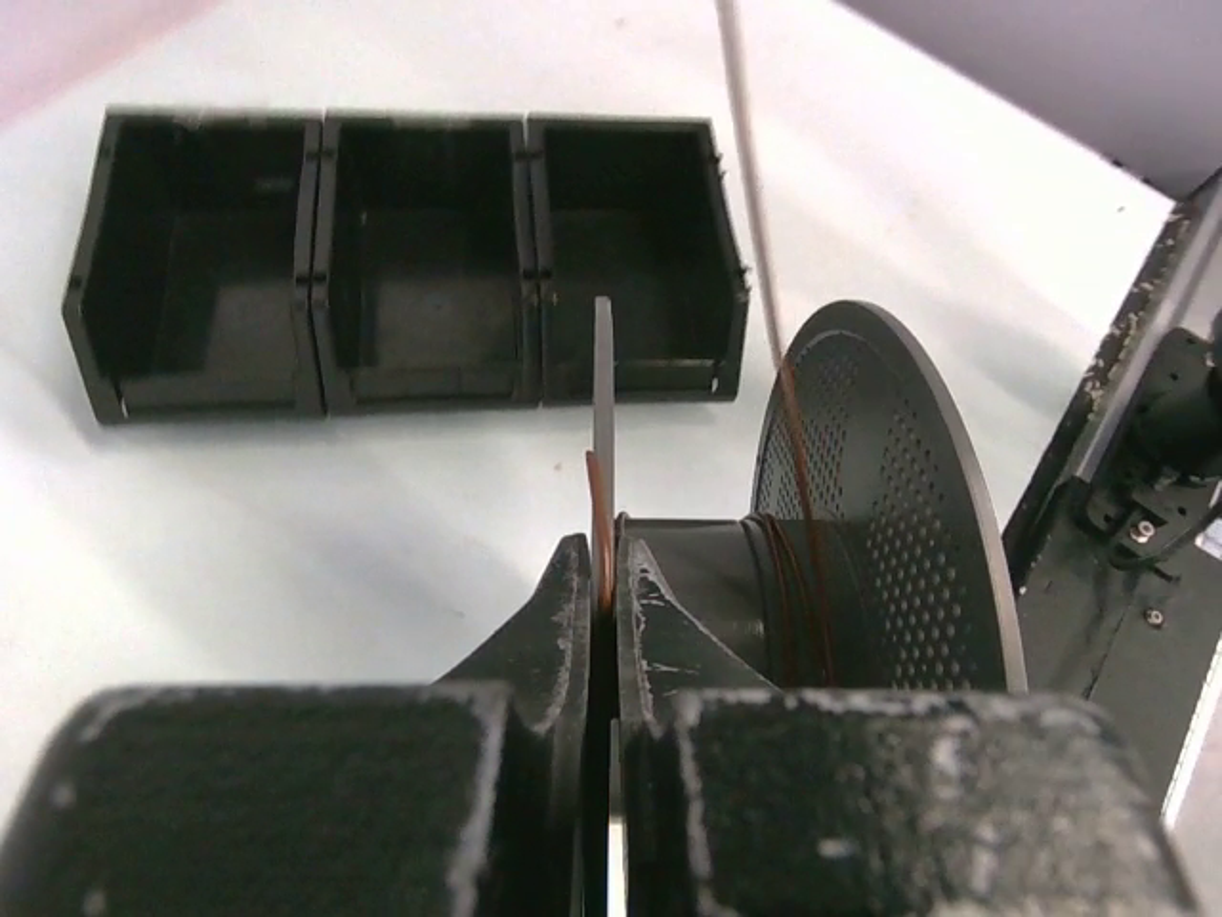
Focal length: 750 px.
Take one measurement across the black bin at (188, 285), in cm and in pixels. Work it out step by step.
Physical size ≈ 11.8 cm
Opposite edges: (73, 267), (308, 267)
Size in the image = 308 − 73 = 235 px
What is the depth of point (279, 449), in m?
0.442
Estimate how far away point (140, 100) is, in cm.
53.5
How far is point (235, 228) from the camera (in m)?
0.496
